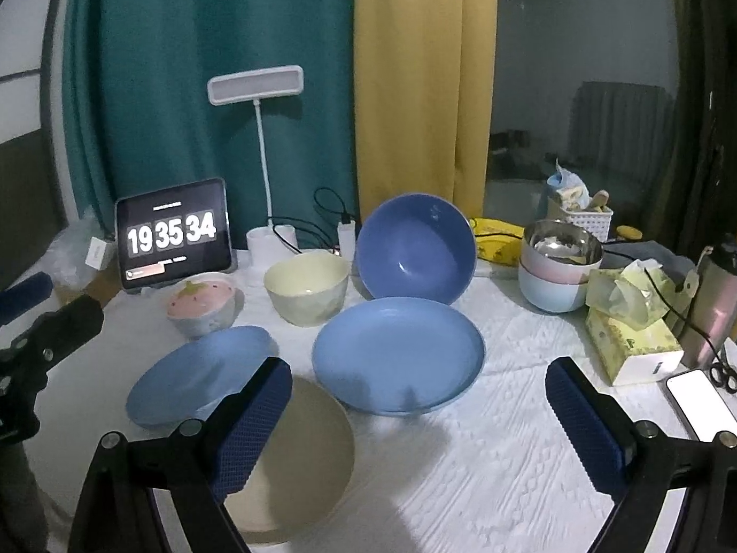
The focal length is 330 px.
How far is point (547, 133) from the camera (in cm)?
84.0
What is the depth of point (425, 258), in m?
0.53
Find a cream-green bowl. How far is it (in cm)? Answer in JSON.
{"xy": [320, 298], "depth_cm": 39.7}
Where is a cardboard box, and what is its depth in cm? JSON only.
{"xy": [643, 355], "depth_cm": 28.7}
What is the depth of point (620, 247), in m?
0.50
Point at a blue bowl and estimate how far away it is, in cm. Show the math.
Location: (415, 242)
Endpoints: (358, 241), (476, 252)
Size in pixels = sqrt((476 - 358)^2 + (252 - 241)^2) = 119 px
Physical size: about 18.1 cm
Depth = focal length * physical size / size in pixels = 330 * 18.1 / 119 = 50.2 cm
